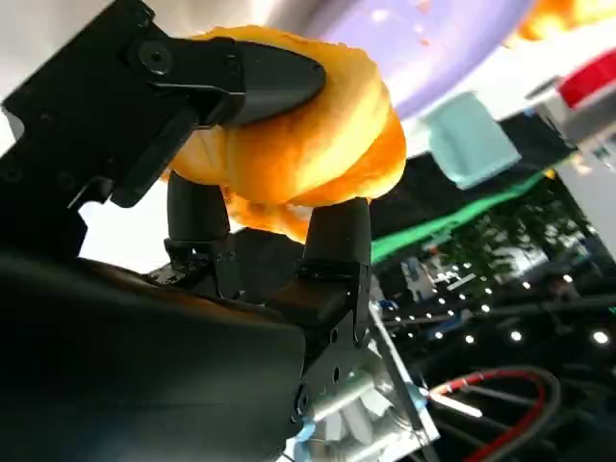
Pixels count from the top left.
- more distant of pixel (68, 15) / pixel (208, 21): pixel (208, 21)
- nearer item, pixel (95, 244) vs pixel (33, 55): pixel (33, 55)
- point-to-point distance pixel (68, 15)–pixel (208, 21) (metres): 0.056
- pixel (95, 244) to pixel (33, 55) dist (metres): 0.227
